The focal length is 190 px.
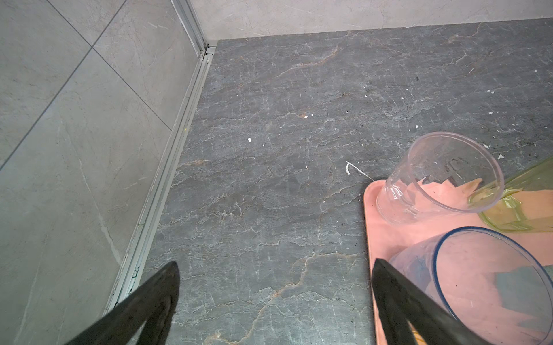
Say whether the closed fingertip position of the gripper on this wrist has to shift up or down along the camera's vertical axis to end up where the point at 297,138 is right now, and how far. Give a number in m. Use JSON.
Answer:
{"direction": "up", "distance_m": 0.101}

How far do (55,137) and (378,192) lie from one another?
497 millimetres

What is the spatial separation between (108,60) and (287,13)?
0.425 meters

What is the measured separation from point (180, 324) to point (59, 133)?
0.315 meters

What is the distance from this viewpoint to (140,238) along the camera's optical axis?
38.3 centimetres

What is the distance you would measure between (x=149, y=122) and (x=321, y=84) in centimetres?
40.3

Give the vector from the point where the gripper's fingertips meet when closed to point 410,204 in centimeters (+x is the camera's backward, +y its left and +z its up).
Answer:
(-12.9, -15.5, 0.8)

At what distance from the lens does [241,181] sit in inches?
14.69

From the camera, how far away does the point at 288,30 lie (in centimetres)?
54.7

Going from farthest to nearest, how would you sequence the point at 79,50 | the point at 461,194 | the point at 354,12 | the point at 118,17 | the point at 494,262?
1. the point at 354,12
2. the point at 118,17
3. the point at 79,50
4. the point at 461,194
5. the point at 494,262

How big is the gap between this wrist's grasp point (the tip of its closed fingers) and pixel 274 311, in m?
0.240

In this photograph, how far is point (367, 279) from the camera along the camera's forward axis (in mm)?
283

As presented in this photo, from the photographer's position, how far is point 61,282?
0.291m

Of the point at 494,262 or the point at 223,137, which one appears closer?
the point at 494,262

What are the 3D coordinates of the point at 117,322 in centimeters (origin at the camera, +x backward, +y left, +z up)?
(-6.3, 5.2, -4.9)

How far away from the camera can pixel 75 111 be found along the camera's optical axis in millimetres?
296

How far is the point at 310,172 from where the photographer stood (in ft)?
1.191

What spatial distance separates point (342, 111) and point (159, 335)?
0.416 meters

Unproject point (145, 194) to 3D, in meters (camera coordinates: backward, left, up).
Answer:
(-0.436, 0.295, -0.065)

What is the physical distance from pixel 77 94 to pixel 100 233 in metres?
0.220

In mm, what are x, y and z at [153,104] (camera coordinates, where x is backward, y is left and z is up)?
(-448, 286, 130)

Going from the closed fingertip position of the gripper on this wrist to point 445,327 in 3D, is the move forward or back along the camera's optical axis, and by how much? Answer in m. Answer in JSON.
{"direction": "back", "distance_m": 0.036}

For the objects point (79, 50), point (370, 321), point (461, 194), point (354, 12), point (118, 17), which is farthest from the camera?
point (354, 12)

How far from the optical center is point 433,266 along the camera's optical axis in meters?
0.163

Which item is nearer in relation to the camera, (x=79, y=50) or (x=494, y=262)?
(x=494, y=262)

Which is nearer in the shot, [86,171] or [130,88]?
[86,171]

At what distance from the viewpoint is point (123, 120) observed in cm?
37.5
